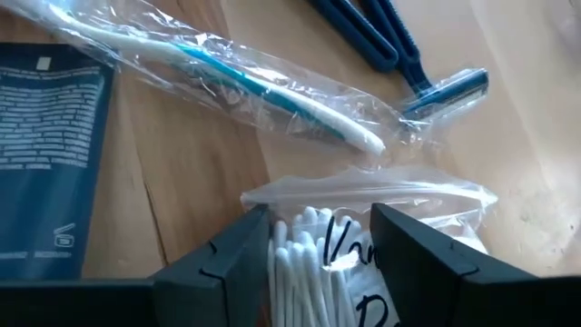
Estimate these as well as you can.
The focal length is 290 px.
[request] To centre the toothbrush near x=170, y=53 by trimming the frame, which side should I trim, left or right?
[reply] Right.
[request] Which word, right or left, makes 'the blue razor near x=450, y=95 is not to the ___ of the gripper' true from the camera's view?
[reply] Left.
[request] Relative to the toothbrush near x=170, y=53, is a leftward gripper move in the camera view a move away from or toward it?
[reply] Toward.
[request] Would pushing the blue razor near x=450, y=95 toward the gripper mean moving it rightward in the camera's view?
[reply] No.
